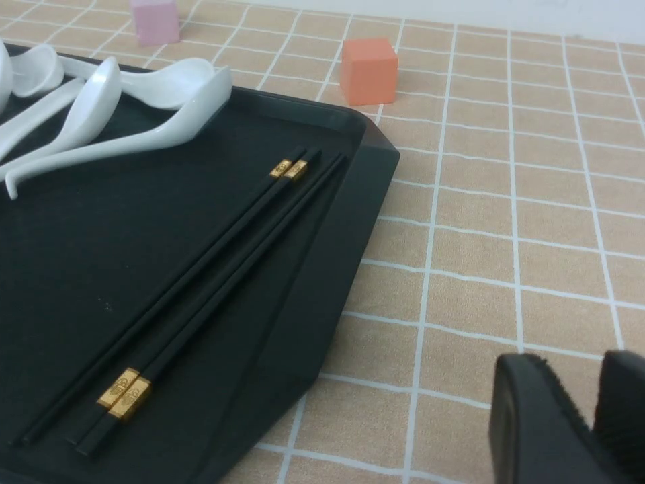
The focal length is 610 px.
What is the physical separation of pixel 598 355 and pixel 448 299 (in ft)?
0.23

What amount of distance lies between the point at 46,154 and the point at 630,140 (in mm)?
370

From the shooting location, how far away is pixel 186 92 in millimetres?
387

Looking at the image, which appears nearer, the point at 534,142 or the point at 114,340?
the point at 114,340

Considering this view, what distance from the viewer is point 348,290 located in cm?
28.0

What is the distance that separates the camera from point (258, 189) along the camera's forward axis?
0.35m

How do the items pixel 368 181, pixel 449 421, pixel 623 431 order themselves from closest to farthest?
pixel 623 431 < pixel 449 421 < pixel 368 181

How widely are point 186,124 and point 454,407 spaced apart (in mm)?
224

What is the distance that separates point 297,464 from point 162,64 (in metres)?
0.34

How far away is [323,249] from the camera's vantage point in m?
0.30

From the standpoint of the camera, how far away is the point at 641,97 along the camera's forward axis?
45.9 centimetres

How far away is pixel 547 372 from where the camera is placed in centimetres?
10.4

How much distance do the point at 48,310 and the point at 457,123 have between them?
0.28 metres

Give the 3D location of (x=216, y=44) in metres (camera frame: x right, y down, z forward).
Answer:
(-0.087, -0.161, 0.495)

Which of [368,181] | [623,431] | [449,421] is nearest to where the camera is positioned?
[623,431]

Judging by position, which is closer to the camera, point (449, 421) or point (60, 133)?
point (449, 421)

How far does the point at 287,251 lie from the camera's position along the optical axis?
1.037 ft

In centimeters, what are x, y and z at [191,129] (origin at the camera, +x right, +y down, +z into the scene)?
(-8.0, -6.8, 36.9)

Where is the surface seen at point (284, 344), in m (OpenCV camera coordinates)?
(-0.016, 0.044, 0.258)

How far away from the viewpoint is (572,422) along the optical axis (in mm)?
86

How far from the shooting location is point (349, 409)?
254mm

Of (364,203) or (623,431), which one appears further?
(364,203)

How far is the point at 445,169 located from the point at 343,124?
7.3cm
